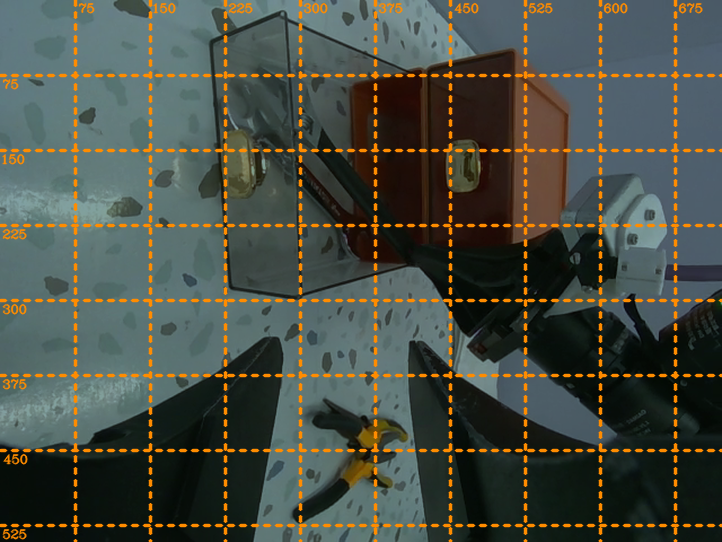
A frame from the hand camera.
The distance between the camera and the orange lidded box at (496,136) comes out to 32.9 cm.
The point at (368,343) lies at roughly 45.2 cm from the camera.
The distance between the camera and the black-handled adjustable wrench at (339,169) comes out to 32.2 cm.
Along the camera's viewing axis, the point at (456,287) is 33.3 cm out.
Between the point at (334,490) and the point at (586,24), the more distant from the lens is the point at (586,24).
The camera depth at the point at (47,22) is 20.0 cm.
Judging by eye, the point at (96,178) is 22.2 cm from the camera.
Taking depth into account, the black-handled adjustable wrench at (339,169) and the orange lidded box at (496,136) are 12.1 cm apart.
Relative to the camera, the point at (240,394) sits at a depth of 9.5 cm.
